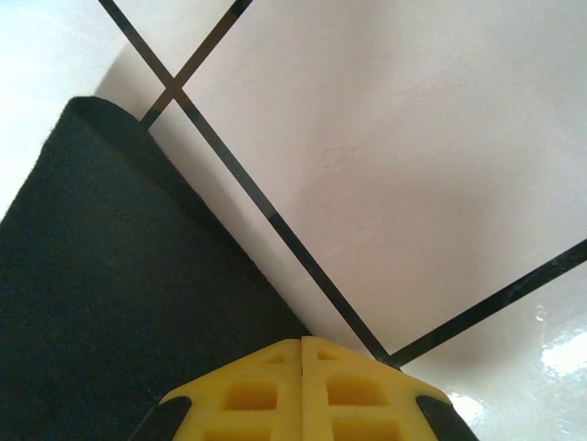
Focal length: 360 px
Please tell me whether point (558, 210) or point (221, 88) is farther from the camera.

Point (221, 88).

What is the distance between point (221, 88) and point (558, 210), measured point to point? Round it.

0.09 meters.

Need depth of point (466, 39) from the camera. Round it.

0.08 meters.

Point (527, 278) vs point (132, 178), which is nearer the lens?

Point (527, 278).

What's the depth of point (392, 310) in this frame? Round it.

0.09 meters.

Point (274, 347) and point (527, 278): distance? Round it.

0.06 meters.

Find the depth of point (274, 347). Round it.

0.08 meters.

Point (466, 39) is how far from point (132, 178)? Round it.

0.09 meters.

